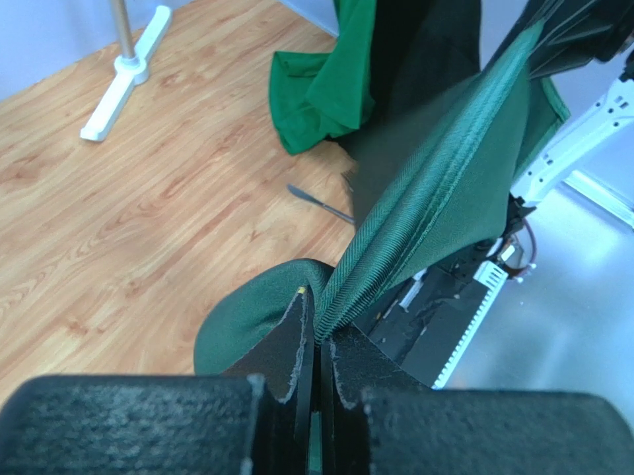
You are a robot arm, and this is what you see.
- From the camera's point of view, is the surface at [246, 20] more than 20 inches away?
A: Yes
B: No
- A
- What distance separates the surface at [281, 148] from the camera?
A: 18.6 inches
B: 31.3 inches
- B
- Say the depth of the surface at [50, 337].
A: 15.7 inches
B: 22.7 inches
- B
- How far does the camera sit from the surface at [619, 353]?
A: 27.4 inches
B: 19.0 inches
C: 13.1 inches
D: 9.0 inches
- A
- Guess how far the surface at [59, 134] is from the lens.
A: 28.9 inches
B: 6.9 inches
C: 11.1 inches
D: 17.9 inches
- A
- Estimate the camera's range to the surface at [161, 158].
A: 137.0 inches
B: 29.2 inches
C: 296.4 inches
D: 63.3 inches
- B
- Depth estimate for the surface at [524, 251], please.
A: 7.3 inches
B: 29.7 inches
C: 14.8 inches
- B
